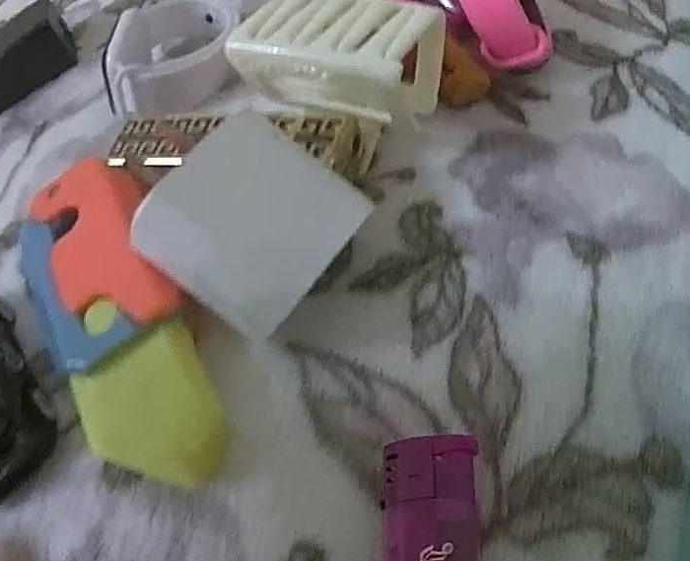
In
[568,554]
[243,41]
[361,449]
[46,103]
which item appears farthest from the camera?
[46,103]

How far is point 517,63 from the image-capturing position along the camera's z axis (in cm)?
18.1

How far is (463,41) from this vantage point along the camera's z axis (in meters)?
0.183

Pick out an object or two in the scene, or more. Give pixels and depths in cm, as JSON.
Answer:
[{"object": "purple lighter", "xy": [430, 527], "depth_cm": 10.7}, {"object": "cream hair clip", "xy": [336, 44], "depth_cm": 14.6}]

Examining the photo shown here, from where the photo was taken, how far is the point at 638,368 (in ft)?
0.432

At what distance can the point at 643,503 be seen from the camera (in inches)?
4.50

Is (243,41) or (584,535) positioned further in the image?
(243,41)

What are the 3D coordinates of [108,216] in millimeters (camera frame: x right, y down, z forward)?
(-63, -21, 156)

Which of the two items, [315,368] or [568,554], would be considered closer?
[568,554]

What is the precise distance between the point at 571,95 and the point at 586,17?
0.175ft

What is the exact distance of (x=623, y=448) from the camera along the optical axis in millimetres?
122

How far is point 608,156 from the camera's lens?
0.168 meters

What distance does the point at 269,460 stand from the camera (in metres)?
0.134

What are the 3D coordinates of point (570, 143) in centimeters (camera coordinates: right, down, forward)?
(6.5, -4.5, 17.3)

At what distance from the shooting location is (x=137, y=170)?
0.579ft

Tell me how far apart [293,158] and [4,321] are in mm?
101

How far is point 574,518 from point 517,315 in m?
0.051

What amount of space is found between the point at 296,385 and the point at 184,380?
0.027 m
